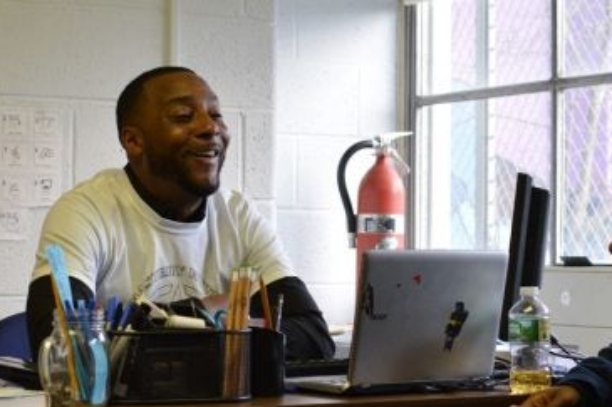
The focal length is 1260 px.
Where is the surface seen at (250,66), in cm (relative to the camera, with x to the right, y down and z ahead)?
(-16, -40, 366)

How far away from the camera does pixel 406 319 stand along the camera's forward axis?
1983mm

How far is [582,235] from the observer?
3.52 metres

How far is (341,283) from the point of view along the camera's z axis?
389 centimetres

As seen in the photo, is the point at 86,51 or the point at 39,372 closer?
the point at 39,372

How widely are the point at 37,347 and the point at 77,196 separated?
0.42m

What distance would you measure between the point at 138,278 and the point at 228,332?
74 centimetres

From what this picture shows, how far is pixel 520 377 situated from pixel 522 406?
26cm

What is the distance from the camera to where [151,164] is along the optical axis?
8.74ft

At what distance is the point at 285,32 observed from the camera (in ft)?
12.6

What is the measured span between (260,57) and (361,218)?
1.81ft

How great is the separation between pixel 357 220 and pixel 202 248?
111 centimetres

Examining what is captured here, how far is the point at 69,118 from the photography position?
3.43 meters

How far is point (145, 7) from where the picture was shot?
11.6 feet

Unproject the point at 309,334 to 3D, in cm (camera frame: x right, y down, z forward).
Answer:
(1, 26, 246)

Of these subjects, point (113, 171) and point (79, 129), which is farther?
point (79, 129)

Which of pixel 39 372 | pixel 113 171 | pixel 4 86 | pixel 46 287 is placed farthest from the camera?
pixel 4 86

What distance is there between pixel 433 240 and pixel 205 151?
5.02 feet

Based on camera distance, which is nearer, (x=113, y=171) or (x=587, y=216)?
(x=113, y=171)

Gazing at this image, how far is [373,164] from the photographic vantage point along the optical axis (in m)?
3.83

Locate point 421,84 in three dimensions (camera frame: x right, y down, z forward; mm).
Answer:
(368, -378, 4041)

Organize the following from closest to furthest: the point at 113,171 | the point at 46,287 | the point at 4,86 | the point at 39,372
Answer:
the point at 39,372
the point at 46,287
the point at 113,171
the point at 4,86

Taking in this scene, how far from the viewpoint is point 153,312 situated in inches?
74.8
